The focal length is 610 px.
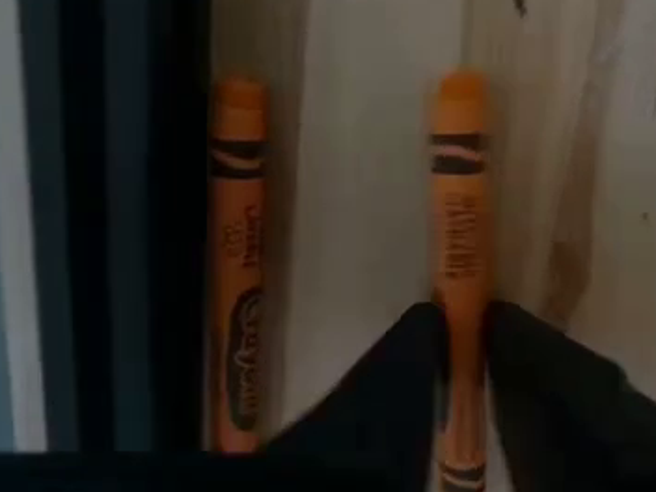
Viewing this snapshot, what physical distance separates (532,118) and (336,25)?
3.4cm

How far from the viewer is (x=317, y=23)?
3.75 inches

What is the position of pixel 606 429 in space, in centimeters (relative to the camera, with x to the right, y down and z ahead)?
(2.8, 1.9, 5.9)

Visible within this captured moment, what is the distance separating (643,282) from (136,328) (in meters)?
0.082

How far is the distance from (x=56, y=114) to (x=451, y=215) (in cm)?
5.8

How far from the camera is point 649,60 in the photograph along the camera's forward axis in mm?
84

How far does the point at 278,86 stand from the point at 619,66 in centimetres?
5.4

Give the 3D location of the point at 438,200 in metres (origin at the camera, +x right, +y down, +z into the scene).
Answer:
(0.017, -0.007, 0.092)

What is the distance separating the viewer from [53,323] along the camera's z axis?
99mm

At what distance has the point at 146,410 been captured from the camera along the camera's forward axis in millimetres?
103

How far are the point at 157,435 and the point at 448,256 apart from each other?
0.056 meters

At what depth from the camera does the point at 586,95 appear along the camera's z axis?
0.088 metres

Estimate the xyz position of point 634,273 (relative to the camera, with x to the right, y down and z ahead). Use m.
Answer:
(0.051, 0.005, 0.095)

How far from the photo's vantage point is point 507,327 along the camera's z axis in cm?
9.1

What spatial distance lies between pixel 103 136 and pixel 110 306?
0.084 feet

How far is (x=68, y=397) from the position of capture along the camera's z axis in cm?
10.3

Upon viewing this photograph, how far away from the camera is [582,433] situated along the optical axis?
0.061 metres

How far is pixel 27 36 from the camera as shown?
86 millimetres

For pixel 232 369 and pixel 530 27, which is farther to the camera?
pixel 232 369
